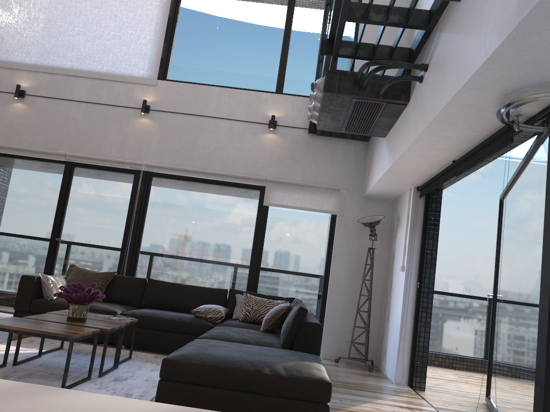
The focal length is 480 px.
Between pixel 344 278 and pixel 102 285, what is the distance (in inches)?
113

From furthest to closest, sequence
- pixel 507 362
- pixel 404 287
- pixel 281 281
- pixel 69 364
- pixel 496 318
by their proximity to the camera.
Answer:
pixel 281 281 > pixel 404 287 > pixel 496 318 > pixel 507 362 > pixel 69 364

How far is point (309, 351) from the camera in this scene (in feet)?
12.2

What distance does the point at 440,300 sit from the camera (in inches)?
275

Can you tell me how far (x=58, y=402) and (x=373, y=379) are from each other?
15.7ft

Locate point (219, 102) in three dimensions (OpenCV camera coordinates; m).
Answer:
(-0.73, -1.47, 6.33)

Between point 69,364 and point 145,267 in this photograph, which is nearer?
point 69,364

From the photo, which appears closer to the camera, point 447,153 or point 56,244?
point 447,153

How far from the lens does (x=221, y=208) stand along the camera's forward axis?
245 inches

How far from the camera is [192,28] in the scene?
258 inches

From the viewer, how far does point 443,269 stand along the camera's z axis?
4088cm

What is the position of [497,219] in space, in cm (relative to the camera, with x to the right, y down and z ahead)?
(1865, 53, 3999)

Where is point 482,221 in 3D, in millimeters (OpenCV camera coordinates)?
(17565, 722, 40403)

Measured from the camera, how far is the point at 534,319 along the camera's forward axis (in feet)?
9.26

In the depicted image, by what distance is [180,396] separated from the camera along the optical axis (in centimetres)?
272

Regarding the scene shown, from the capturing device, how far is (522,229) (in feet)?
11.4

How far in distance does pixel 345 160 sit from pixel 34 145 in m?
4.10

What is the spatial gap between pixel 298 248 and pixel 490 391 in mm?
2665

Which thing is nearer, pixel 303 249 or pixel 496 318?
pixel 496 318

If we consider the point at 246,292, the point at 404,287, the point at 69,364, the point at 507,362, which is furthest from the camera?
the point at 246,292

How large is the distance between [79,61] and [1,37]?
3.82 ft

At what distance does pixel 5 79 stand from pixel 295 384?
19.7 ft

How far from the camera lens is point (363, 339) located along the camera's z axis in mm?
5849
